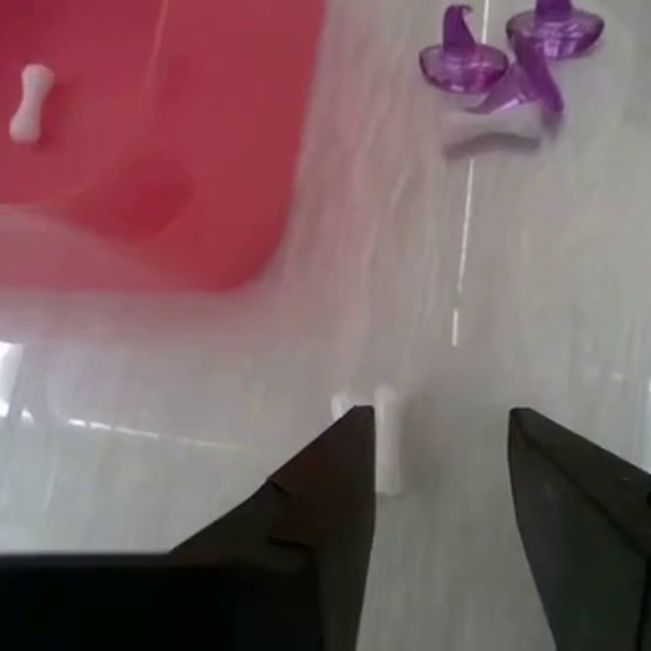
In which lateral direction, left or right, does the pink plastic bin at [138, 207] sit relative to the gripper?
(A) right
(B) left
B
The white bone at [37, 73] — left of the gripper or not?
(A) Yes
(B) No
A
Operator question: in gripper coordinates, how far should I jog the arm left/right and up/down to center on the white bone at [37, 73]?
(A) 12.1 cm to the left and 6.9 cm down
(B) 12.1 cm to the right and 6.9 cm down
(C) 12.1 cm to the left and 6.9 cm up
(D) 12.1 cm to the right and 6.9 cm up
C
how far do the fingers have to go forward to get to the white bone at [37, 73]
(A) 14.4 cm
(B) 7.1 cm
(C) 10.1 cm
C
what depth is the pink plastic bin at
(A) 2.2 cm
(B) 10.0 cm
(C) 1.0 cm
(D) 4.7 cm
B
